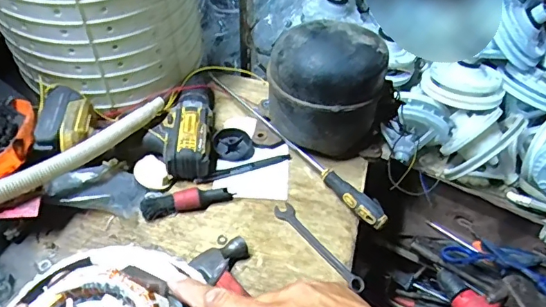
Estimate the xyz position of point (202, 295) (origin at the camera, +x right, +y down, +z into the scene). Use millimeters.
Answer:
(-48, 97, 328)

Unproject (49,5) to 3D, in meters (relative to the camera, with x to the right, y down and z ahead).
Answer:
(-0.270, -0.180, 0.597)

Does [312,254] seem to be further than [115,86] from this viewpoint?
No

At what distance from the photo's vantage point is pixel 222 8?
1.009m

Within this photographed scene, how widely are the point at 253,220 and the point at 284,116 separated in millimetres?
148

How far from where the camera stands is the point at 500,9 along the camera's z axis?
79.7 cm

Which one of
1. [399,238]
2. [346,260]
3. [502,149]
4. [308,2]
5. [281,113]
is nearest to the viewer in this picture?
[346,260]

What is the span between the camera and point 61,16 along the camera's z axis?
0.608m

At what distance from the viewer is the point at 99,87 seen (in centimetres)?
69.9

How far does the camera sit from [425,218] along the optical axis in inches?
34.19

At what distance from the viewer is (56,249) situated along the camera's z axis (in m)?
0.589

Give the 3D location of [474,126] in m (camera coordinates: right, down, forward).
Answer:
(0.362, -0.049, 0.836)

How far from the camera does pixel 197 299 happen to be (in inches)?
12.93

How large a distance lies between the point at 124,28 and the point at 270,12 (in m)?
0.476

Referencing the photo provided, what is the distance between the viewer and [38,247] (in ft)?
1.932

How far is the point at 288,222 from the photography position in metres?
0.622

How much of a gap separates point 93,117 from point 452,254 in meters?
0.594

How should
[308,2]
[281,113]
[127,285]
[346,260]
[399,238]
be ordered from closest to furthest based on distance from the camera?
[127,285]
[346,260]
[281,113]
[399,238]
[308,2]

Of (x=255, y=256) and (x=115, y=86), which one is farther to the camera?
(x=115, y=86)

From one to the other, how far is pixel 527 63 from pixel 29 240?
817mm

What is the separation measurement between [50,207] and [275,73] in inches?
12.80

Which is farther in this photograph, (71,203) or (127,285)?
(71,203)

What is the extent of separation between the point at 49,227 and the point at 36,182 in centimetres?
7.4
